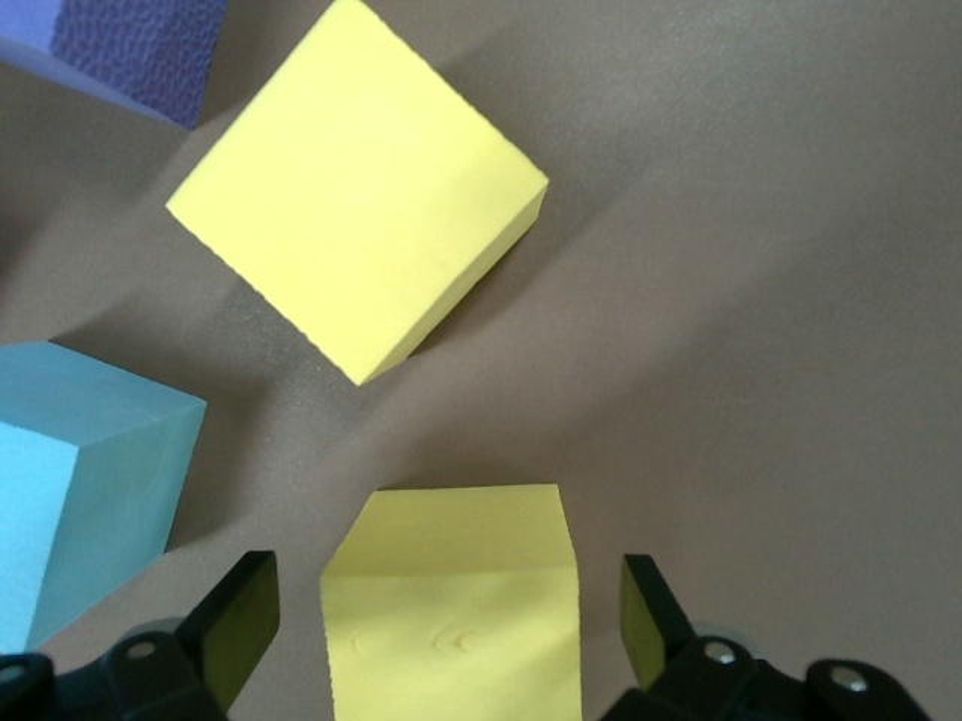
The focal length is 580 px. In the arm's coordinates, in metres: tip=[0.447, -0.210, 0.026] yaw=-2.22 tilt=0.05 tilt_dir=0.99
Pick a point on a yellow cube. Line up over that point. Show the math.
Yellow cube: pixel (451, 601)
Going straight down, the gripper lands at: (449, 587)
Gap right in the picture ≈ 0.004 m
Gap up in the picture ≈ 0.010 m, ignoring height (the point only appears below the landing spot because of the viewpoint)
Picture right, in the arm's axes = (cos(yaw), sin(yaw)) = (cos(-2.22), sin(-2.22)) = (-0.605, -0.797)
Picture up, in the arm's axes = (-sin(yaw), cos(yaw)) = (0.797, -0.605)
Move = gap right · picture right + gap up · picture up = 0.004 · (-0.605, -0.797) + 0.010 · (0.797, -0.605) = (0.006, -0.009) m
Target = tip + move = (0.447, -0.210) + (0.006, -0.009) = (0.453, -0.219) m
Length of the move = √(0.006² + (-0.009)²) = 0.011 m
Already lined up (within 0.02 m)? 0.011 < 0.02, so yes
